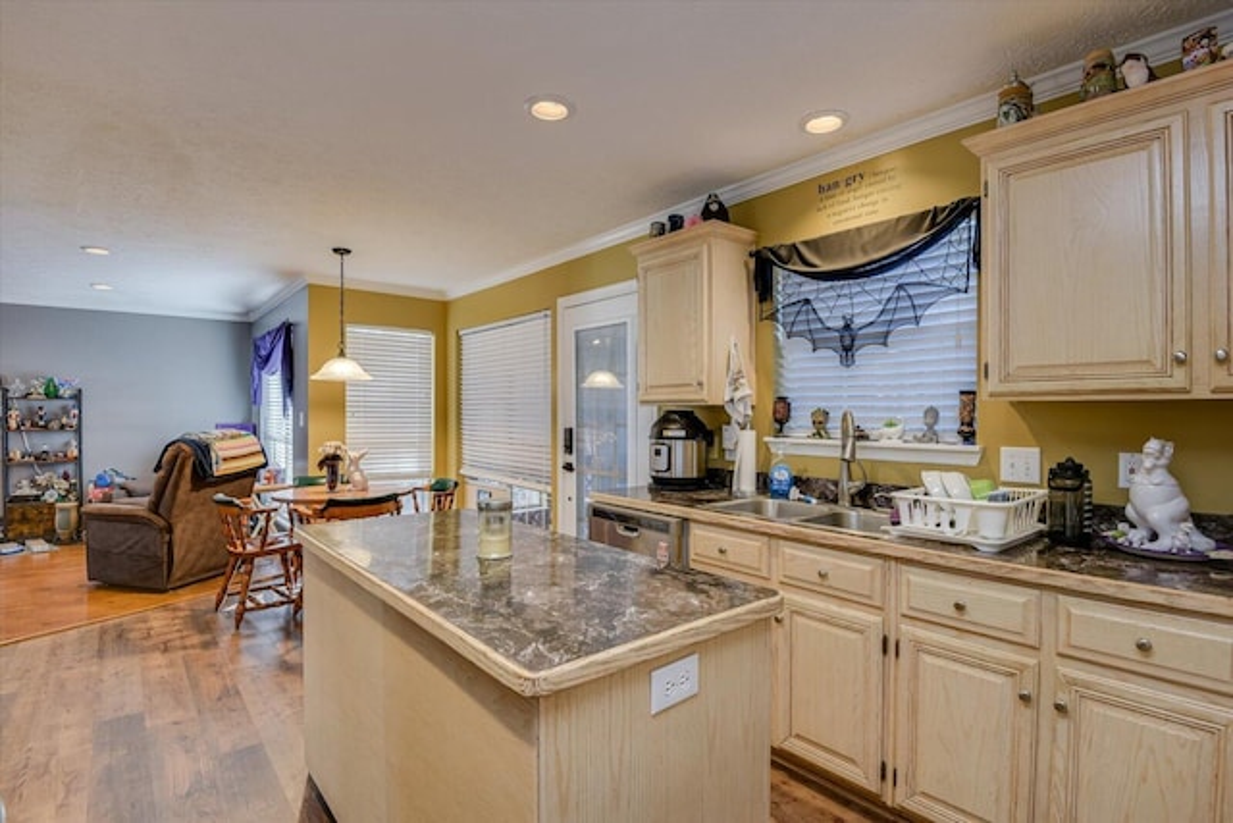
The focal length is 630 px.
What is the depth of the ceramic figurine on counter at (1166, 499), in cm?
177.1
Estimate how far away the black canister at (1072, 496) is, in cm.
194.3
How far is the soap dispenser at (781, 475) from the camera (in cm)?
290.6
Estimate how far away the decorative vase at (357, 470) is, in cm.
438.7
